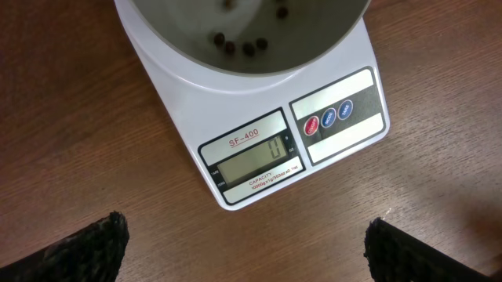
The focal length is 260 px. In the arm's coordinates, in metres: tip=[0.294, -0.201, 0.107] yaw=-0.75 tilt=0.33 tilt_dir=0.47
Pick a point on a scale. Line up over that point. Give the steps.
Scale: pixel (259, 149)
Where the gripper would land: (234, 167)
Error right in the picture ≈ 0.018 m
Error up in the picture ≈ 0.014 m
Picture right, in the arm's axes = (cos(yaw), sin(yaw)) = (cos(-0.75), sin(-0.75)) = (0.732, -0.682)
Picture up, in the arm's axes = (-sin(yaw), cos(yaw)) = (0.682, 0.732)
Move = error right × picture right + error up × picture up = 0.018 × (0.732, -0.682) + 0.014 × (0.682, 0.732) = (0.023, -0.002) m
New position = tip + move = (0.294, -0.201) + (0.023, -0.002) = (0.317, -0.203) m
Distance to move = √(0.023² + (-0.002)²) = 0.023 m
Lined up already (within 0.02 m)? 0.023 ≥ 0.02, so no
